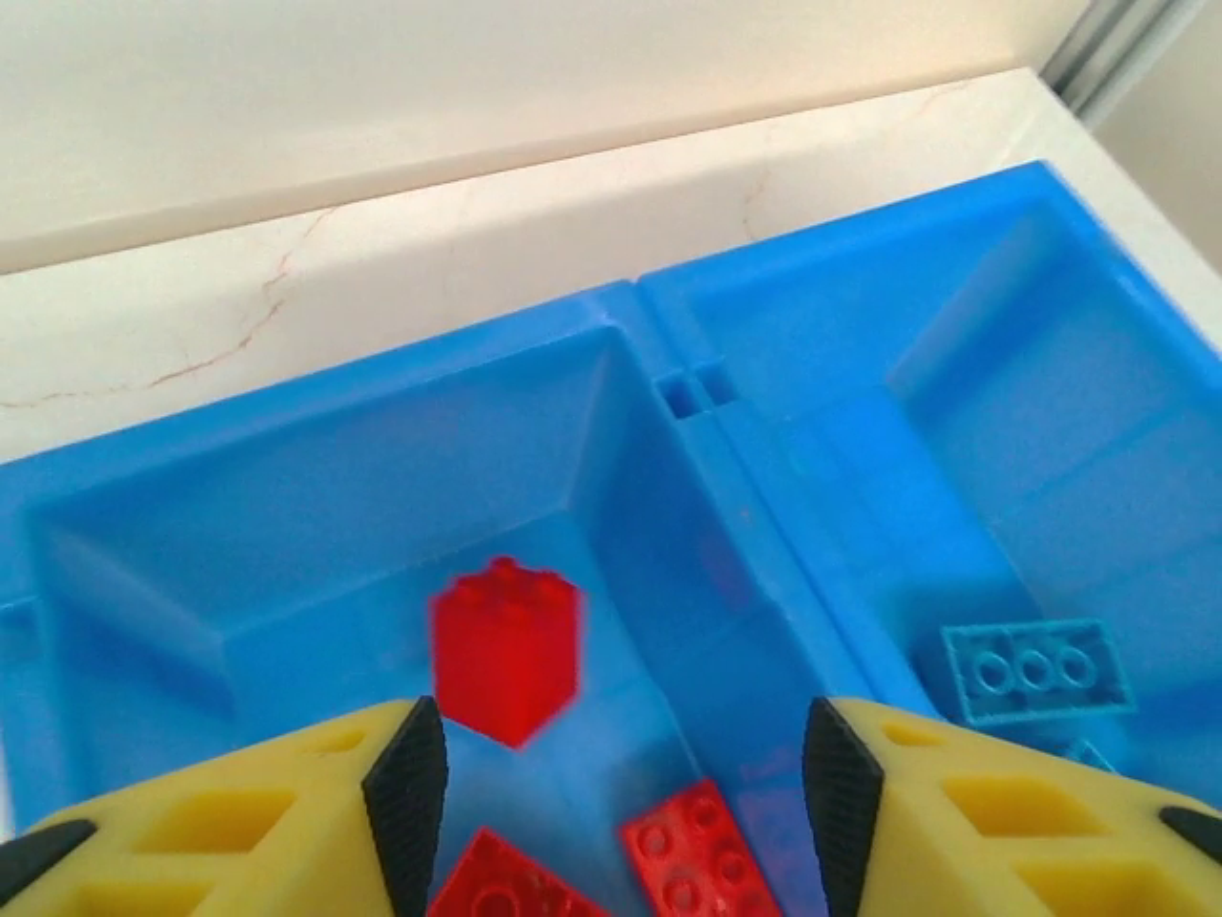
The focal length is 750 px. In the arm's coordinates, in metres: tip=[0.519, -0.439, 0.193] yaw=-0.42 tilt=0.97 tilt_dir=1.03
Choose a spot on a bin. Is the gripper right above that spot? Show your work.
Bin: at (764, 480)
Going straight down, the gripper lands at: (532, 821)
Gap right in the image ≈ 0.042 m
Gap up in the image ≈ 0.065 m
Image right, in the arm's axes = (cos(yaw), sin(yaw)) = (cos(-0.42), sin(-0.42)) = (0.913, -0.408)
Image up, in the arm's axes = (-sin(yaw), cos(yaw)) = (0.408, 0.913)
Move = gap right · image right + gap up · image up = 0.042 · (0.913, -0.408) + 0.065 · (0.408, 0.913) = (0.065, 0.042) m
Target = tip + move = (0.519, -0.439) + (0.065, 0.042) = (0.584, -0.397) m
Length of the move = √(0.065² + 0.042²) = 0.077 m
Lined up (within 0.02 m)? 0.077 ≥ 0.02, so no
